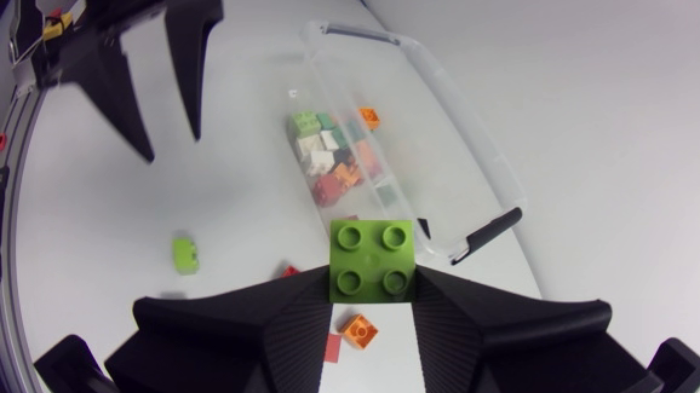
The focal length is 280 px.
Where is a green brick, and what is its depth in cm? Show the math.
Position in the image: (372, 243)
Edge pixels: (330, 261), (414, 261)
Apparent span = 414 - 330 = 84 px
Physical span ≈ 3.0 cm
Distance from the camera = focal length × physical span / apparent span = 280 × 3.0 / 84 = 10.0 cm
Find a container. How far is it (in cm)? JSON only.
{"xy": [420, 169], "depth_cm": 39.3}
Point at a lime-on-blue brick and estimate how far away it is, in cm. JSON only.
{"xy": [305, 121], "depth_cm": 31.9}
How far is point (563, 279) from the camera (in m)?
0.484
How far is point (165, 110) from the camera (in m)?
0.300
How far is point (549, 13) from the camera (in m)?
0.380
